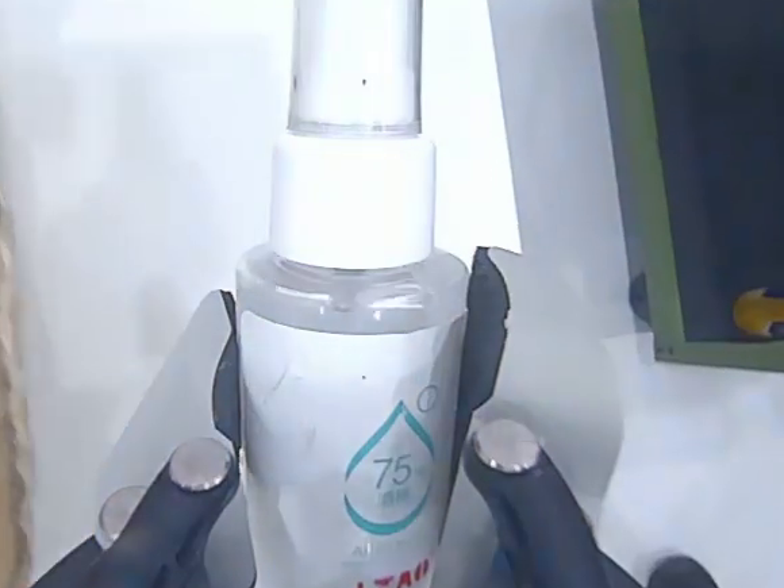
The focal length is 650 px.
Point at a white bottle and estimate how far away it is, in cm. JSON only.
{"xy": [350, 304], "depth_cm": 9.7}
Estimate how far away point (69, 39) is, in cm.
33.4
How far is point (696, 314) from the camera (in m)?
0.866
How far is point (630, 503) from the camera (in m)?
0.982
